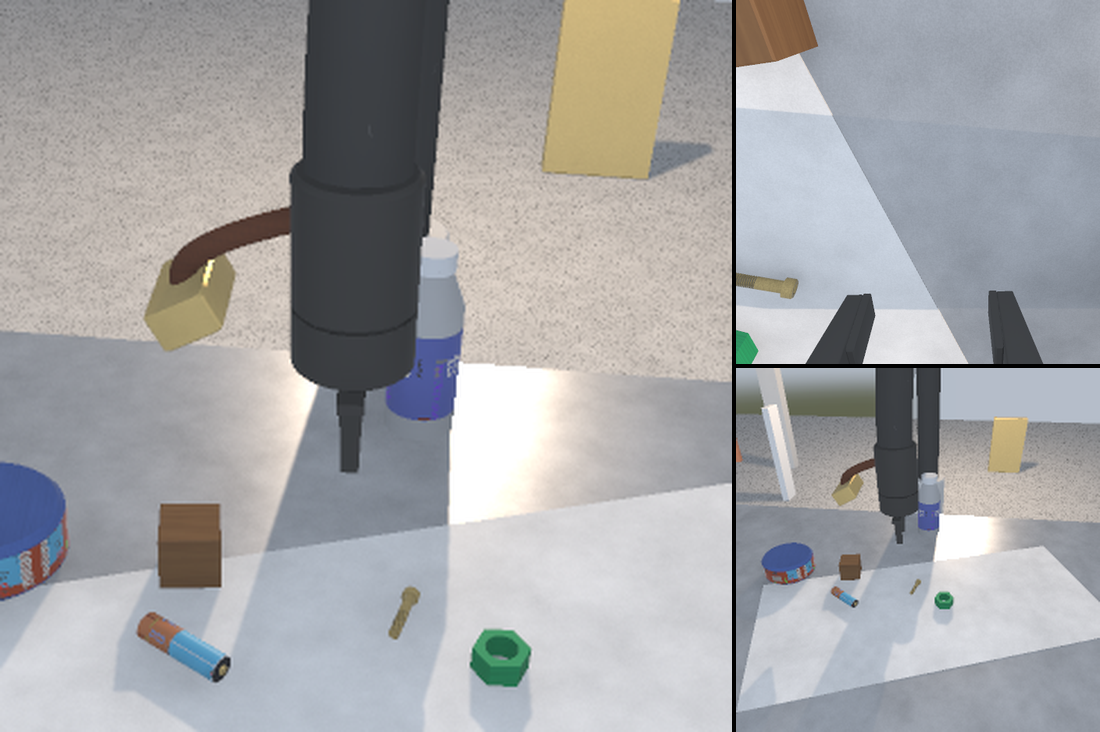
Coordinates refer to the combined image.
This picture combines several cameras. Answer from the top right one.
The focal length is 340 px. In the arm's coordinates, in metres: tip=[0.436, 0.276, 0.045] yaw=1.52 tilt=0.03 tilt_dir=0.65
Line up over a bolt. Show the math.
Bolt: at (758, 283)
Spot straight below the gripper: (935, 212)
Gap right in the image ≈ -0.083 m
Gap up in the image ≈ -0.030 m
Image right, in the arm's axes = (cos(yaw), sin(yaw)) = (cos(1.52), sin(1.52)) = (0.051, 0.999)
Image up, in the arm's axes = (-sin(yaw), cos(yaw)) = (-0.999, 0.051)
Move = gap right × image right + gap up × image up = -0.083 × (0.051, 0.999) + (-0.030) × (-0.999, 0.051) = (0.026, -0.084) m
Goal = tip + move = (0.436, 0.276) + (0.026, -0.084) = (0.462, 0.192) m
Distance to move = √(0.026² + (-0.084)²) = 0.088 m
Already lined up (within 0.02 m)? 0.088 ≥ 0.02, so no
